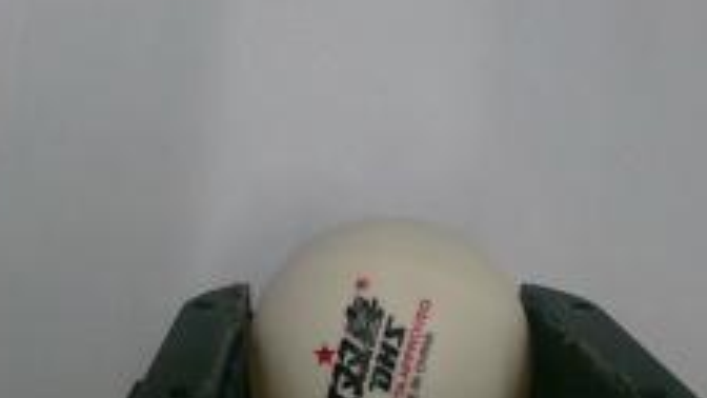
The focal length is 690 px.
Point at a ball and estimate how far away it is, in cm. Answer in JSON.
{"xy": [386, 323], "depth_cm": 7.2}
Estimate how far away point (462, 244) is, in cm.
8.2
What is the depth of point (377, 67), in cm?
14.1
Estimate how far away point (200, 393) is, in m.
0.071
